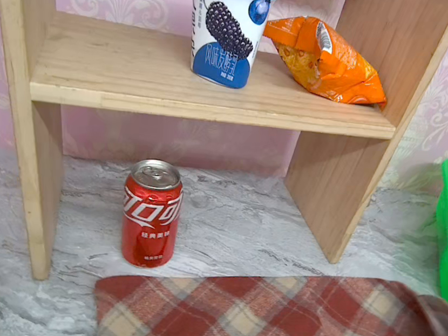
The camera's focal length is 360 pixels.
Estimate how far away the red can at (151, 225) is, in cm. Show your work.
True size ≈ 12.3 cm
Opposite edges: (148, 267), (156, 159)
Apparent size = √((156 - 148)² + (267 - 159)²) = 108 px
Depth = focal length × true size / apparent size = 360 × 12.3 / 108 = 41.0 cm
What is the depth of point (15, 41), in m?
0.263
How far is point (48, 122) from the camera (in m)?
0.384
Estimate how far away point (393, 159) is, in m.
0.772
